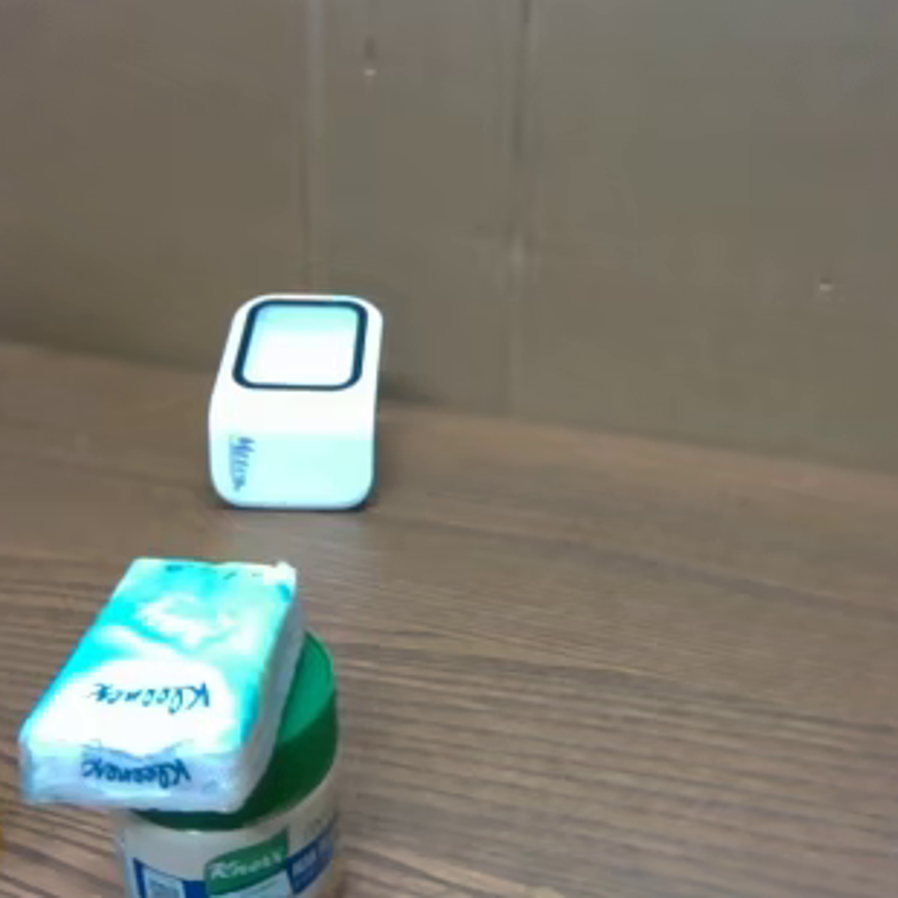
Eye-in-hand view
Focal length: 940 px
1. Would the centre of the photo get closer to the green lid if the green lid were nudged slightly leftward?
No.
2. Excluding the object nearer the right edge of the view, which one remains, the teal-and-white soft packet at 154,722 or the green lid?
The teal-and-white soft packet.
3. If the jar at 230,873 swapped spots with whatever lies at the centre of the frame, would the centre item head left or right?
Left.
